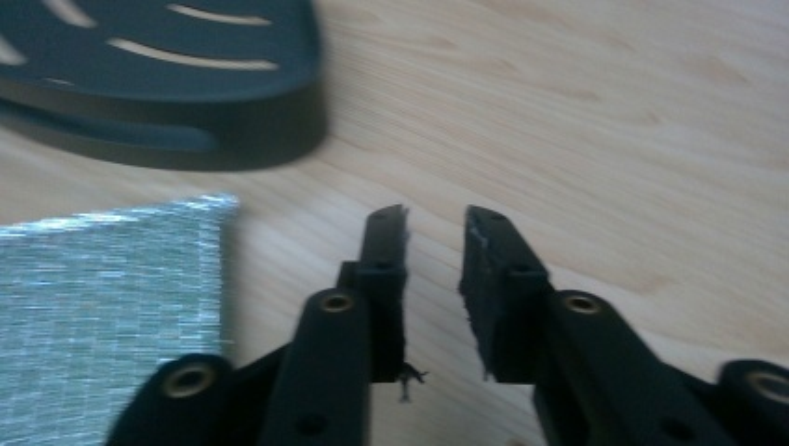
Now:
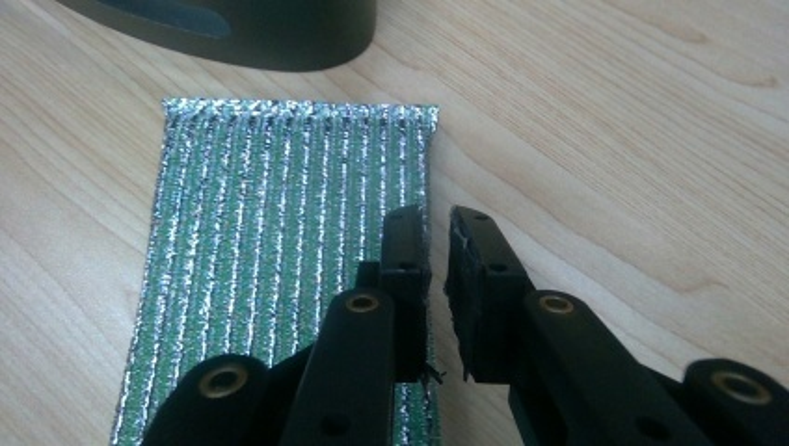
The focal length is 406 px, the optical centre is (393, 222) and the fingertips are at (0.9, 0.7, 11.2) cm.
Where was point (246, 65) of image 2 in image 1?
[225, 170]
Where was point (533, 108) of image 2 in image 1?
[478, 167]
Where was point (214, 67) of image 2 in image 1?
[196, 177]
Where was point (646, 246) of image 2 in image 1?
[598, 259]
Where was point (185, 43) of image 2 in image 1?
[167, 160]
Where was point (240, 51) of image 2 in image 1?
[219, 158]
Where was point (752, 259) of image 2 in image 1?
[689, 254]
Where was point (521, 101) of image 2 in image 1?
[467, 162]
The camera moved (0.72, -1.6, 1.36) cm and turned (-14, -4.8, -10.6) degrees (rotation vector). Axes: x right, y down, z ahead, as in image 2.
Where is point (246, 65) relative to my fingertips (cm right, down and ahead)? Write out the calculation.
In image 1: (225, 170)
Lens distortion: small
Corrected for the turn = (225, 170) rotated by (14, 4.8, 10.6) degrees = (275, 38)
Shift in x = 275 - 246 = 29 px
Pixels from centre = 275 - 393 = -118 px
Depth = (focal length × move right - pixels from centre × move ahead) / shift = (406 × 0.72 - (-118) × 1.36) / 29 = (292.32 - (-160.48)) / 29 = 452.8 / 29 = 15.6 cm
Right of the camera = (x - centre x) × depth / focal length = (246 - 393) × 15.6 / 406 = -5.6 cm
Down from the camera = (y - centre y) × depth / focal length = (65 - 222) × 15.6 / 406 = -6.0 cm
Offset = (right, down, depth) - fingertips = (-5.6, -6.0, 15.6) - (0.9, 0.7, 11.2) = (-6.5, -6.7, 4.4) cm
Is that point where the fingertips would close? no
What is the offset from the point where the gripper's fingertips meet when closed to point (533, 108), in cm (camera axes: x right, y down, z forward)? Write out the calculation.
In image 1: (478, 167)
Lens distortion: small
Corrected for the turn = (478, 167) rotated by (14, 4.8, 10.6) degrees = (540, 80)
Shift in y = 80 - 108 = -28 px
Pixels from centre = 80 - 222 = -142 px
Depth = (focal length × move down - pixels from centre × move ahead) / shift = (406 × (-1.6) - (-142) × 1.36) / (-28) = (-649.6 - (-193.12)) / (-28) = -456.48 / (-28) = 16.3 cm
Right of the camera = (x - centre x) × depth / focal length = (533 - 393) × 16.3 / 406 = 5.6 cm
Down from the camera = (y - centre y) × depth / focal length = (108 - 222) × 16.3 / 406 = -4.6 cm
Offset = (right, down, depth) - fingertips = (5.6, -4.6, 16.3) - (0.9, 0.7, 11.2) = (4.7, -5.3, 5.1) cm
Is that point where the fingertips would close? no
